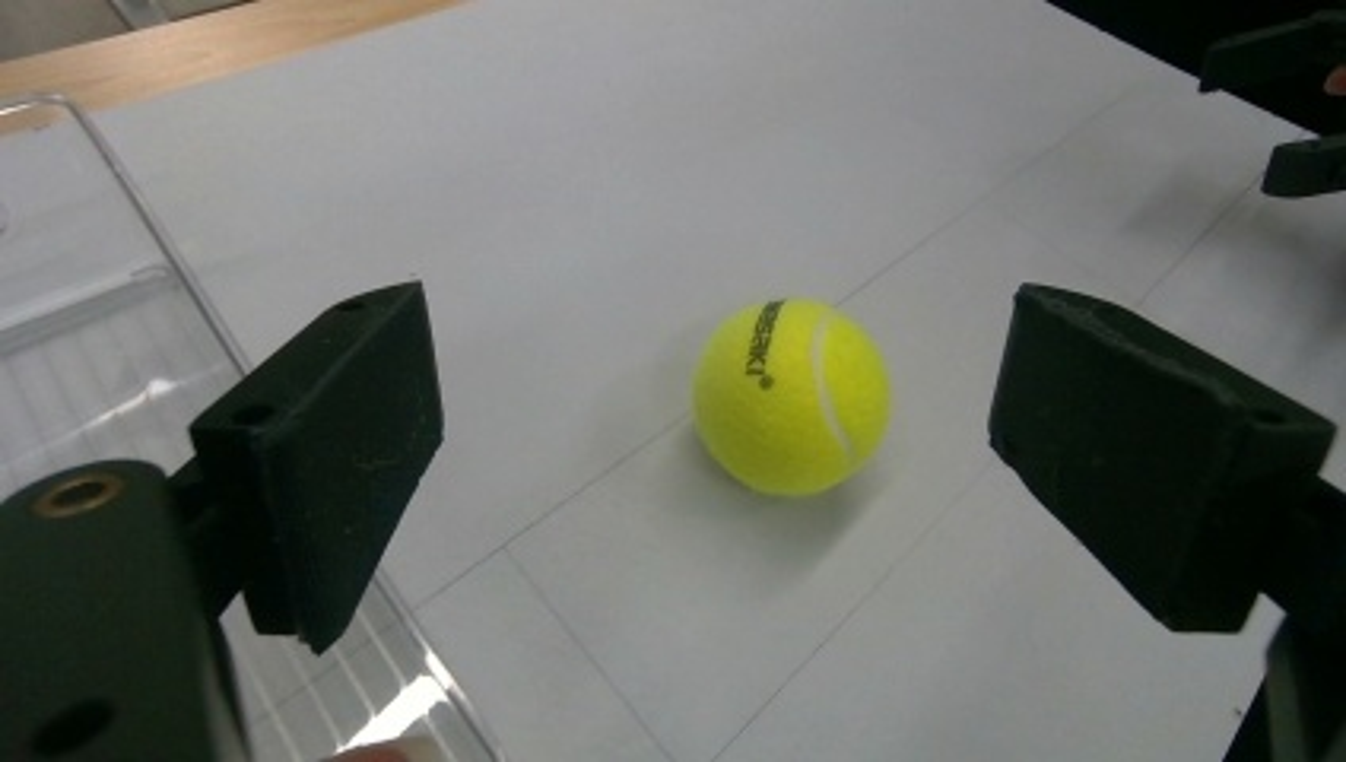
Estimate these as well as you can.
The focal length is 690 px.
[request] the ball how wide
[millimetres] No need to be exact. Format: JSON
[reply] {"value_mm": 63}
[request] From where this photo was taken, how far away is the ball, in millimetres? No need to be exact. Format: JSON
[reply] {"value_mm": 208}
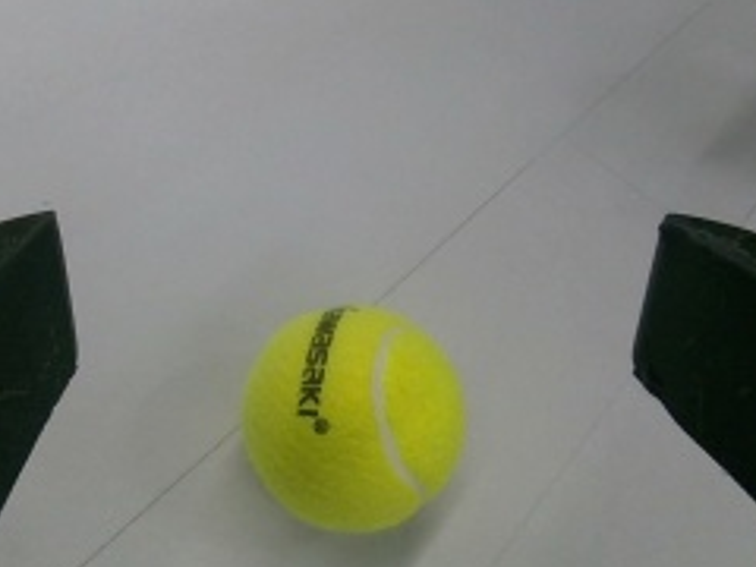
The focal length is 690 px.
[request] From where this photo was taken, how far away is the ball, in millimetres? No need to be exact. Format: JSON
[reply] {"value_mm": 178}
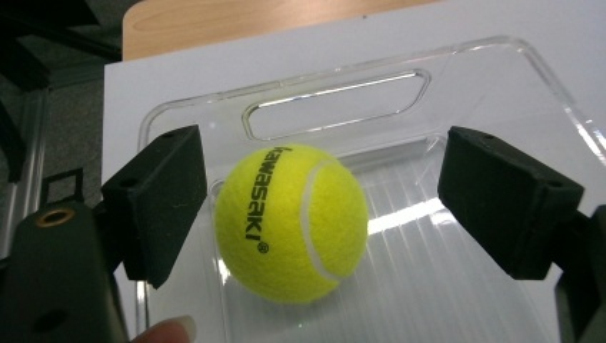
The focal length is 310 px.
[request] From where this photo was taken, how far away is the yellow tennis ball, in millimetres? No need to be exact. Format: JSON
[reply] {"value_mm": 112}
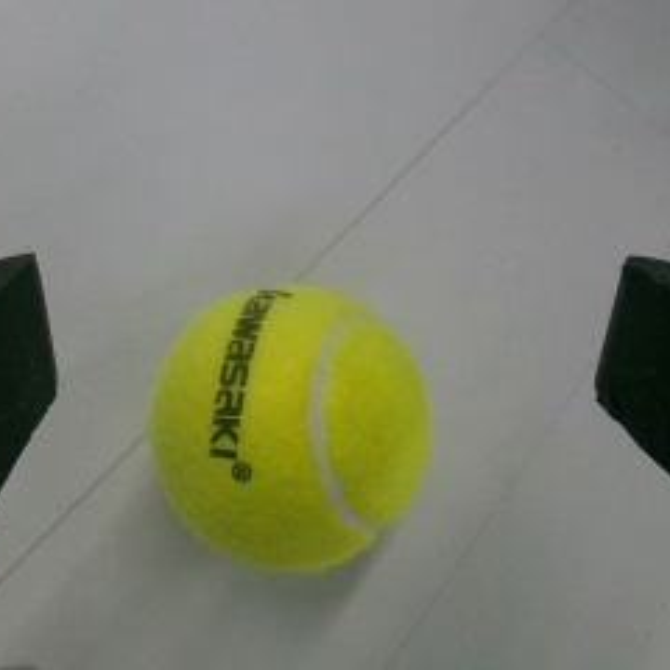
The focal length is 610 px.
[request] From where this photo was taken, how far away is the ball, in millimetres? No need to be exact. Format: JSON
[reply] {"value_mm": 117}
